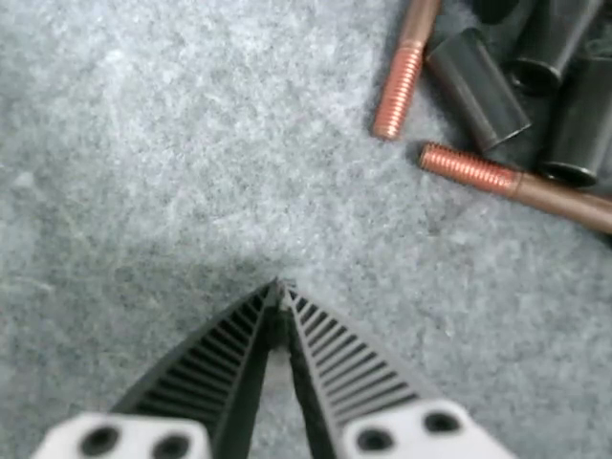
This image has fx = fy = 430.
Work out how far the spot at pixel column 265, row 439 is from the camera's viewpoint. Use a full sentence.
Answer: The spot at pixel column 265, row 439 has a depth from the camera of 12.8 centimetres.
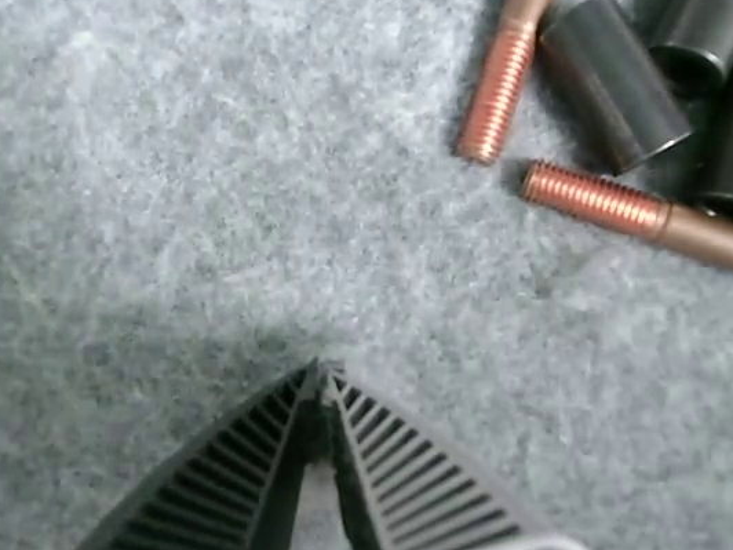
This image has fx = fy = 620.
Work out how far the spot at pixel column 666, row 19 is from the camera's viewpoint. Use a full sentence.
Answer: The spot at pixel column 666, row 19 has a depth from the camera of 12.9 centimetres.
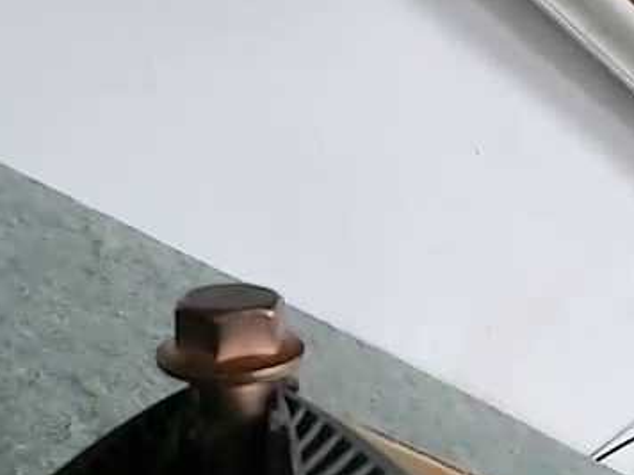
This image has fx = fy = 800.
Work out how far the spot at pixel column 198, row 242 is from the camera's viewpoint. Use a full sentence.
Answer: The spot at pixel column 198, row 242 has a depth from the camera of 51.3 centimetres.
